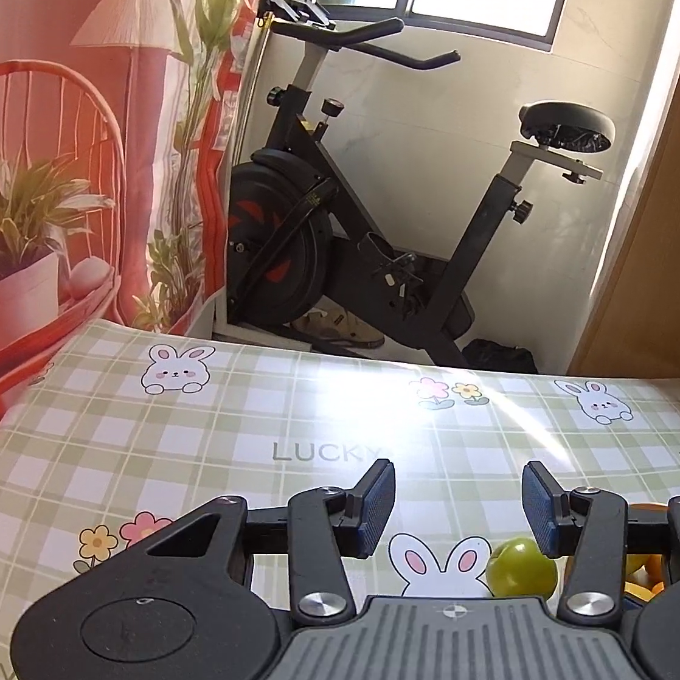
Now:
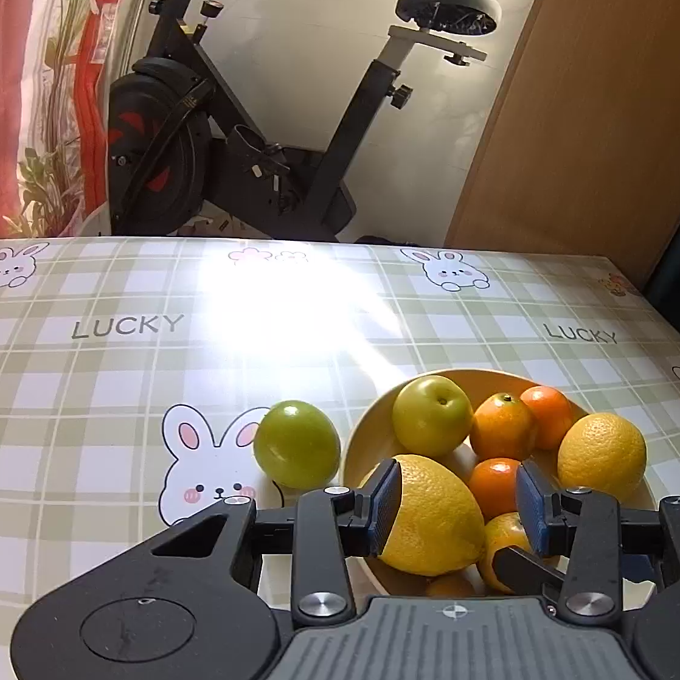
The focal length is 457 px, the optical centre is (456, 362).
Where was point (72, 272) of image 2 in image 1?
[253, 387]
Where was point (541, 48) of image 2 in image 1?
[667, 185]
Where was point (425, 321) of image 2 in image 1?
[587, 454]
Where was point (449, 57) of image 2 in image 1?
[567, 175]
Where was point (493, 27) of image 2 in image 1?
[607, 145]
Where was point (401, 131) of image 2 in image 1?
[511, 237]
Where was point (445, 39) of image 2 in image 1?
[563, 156]
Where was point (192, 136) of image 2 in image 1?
[314, 233]
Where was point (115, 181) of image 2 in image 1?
[233, 267]
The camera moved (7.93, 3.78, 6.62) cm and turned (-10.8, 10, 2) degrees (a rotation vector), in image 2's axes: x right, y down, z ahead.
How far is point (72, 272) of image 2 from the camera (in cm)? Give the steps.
Same point in image 1: (253, 387)
Lens distortion: too large to triangulate
Depth by eye ≈ 28.1 cm
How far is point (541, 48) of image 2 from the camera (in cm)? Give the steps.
Same point in image 1: (667, 185)
Lens distortion: too large to triangulate
Depth by eye ≈ 46.2 cm
